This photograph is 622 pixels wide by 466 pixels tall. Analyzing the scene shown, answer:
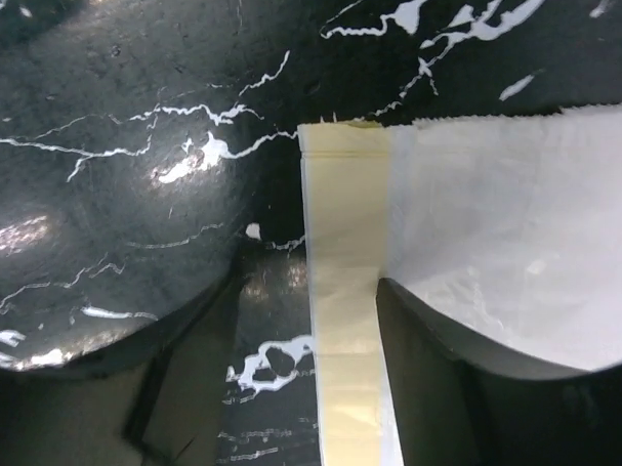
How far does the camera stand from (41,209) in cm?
14.0

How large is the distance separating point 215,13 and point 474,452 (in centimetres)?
12.2

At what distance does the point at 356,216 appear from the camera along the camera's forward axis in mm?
140

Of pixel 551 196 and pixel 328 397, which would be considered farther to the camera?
pixel 328 397

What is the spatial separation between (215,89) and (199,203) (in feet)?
0.127

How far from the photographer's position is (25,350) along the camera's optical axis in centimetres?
16.9

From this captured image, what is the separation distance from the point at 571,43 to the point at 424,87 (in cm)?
4.3

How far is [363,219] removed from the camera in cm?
14.1

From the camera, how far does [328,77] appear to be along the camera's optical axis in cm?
12.0

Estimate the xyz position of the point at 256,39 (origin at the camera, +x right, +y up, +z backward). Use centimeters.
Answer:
(-1.6, 5.6, -11.6)

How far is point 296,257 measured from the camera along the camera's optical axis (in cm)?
14.8

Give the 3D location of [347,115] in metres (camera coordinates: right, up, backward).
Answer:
(0.011, 0.037, -0.125)

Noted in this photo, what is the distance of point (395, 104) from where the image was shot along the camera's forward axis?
124 mm

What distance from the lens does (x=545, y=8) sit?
112mm

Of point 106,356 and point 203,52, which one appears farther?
point 203,52

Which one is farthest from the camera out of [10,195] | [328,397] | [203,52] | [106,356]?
[328,397]

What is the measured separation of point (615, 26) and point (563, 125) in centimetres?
2.9

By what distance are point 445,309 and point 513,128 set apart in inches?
2.81

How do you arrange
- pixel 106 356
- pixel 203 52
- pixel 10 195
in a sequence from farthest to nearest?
pixel 10 195, pixel 203 52, pixel 106 356

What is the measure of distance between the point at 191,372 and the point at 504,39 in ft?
0.404

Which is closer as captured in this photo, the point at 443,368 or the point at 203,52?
the point at 443,368

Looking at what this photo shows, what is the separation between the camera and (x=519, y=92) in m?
0.121

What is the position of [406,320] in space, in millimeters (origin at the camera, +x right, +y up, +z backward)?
(25, -22, -104)
